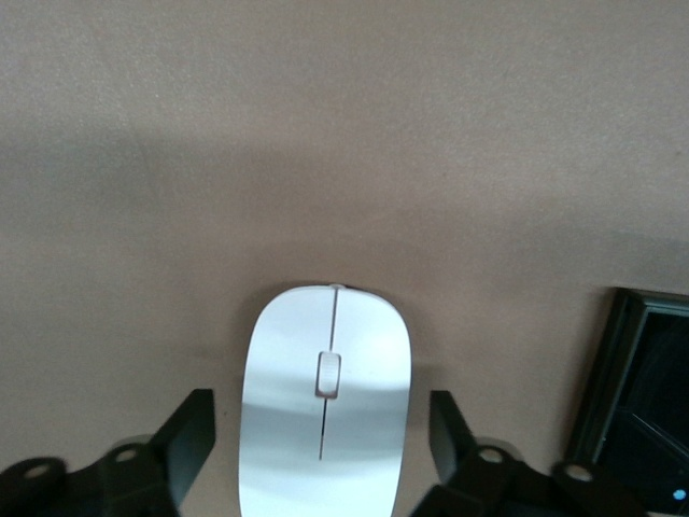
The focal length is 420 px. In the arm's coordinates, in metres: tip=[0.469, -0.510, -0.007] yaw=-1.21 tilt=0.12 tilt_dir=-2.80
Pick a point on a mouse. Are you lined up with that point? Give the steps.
Mouse: pixel (323, 403)
Where the gripper would land: (321, 420)
Offset right in the image: about 0.003 m
Offset up in the image: about 0.021 m
Image right, in the arm's axes = (cos(yaw), sin(yaw)) = (cos(-1.21), sin(-1.21)) = (0.353, -0.936)
Image up, in the arm's axes = (-sin(yaw), cos(yaw)) = (0.936, 0.353)
Move = offset right * image right + offset up * image up = 0.003 * (0.353, -0.936) + 0.021 * (0.936, 0.353) = (0.021, 0.005) m
Goal = tip + move = (0.469, -0.510) + (0.021, 0.005) = (0.490, -0.505) m
Distance to move = sqrt(0.021^2 + 0.005^2) = 0.022 m
Lined up (within 0.02 m)? 0.022 >= 0.02, so no
